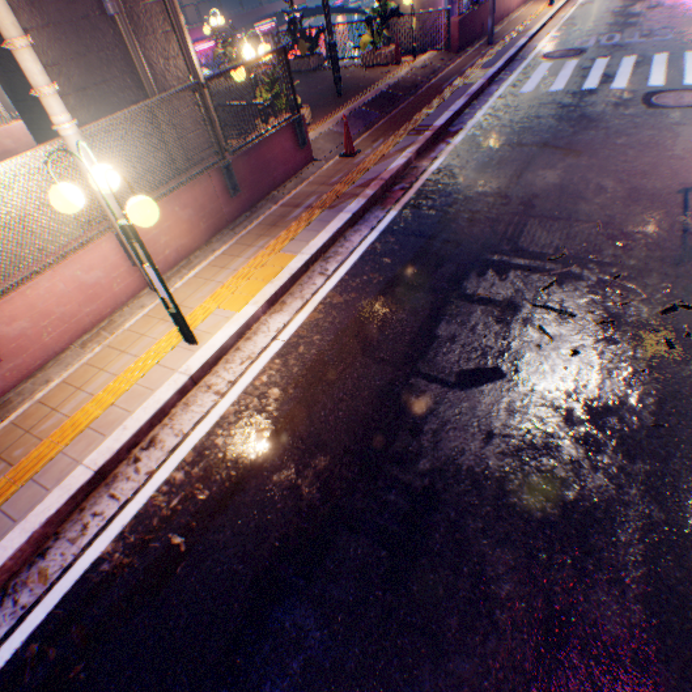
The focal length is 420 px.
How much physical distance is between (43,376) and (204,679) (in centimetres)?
429

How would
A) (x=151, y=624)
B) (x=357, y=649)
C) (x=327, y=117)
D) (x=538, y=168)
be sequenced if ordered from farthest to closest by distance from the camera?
(x=327, y=117)
(x=538, y=168)
(x=151, y=624)
(x=357, y=649)

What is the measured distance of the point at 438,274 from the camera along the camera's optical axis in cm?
604

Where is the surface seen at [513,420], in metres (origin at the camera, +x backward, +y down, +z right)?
(-4.04, 0.73, 1.63)

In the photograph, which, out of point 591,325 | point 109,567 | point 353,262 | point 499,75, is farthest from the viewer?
point 499,75

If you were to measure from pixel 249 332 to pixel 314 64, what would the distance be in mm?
15251

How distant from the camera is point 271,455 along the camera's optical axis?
13.8 feet

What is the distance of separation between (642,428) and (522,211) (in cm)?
436

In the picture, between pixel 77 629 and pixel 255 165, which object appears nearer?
pixel 77 629

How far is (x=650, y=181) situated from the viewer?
6971 millimetres

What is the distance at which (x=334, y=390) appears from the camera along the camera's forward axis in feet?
15.5

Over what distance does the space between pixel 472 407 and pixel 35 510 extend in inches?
171

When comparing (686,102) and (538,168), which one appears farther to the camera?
(686,102)

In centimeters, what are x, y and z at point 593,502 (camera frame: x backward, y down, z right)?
(-335, 128, 201)

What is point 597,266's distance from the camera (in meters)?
5.57

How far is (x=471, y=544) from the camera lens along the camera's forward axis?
3272mm

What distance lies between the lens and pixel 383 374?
188 inches

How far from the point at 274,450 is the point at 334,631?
1.74 metres

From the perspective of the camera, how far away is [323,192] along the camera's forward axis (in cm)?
832

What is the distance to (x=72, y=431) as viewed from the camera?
463cm

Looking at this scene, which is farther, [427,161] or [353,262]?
[427,161]

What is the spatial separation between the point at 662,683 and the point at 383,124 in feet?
37.5

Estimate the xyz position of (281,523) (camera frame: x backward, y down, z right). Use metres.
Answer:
(-3.66, 1.57, -0.56)
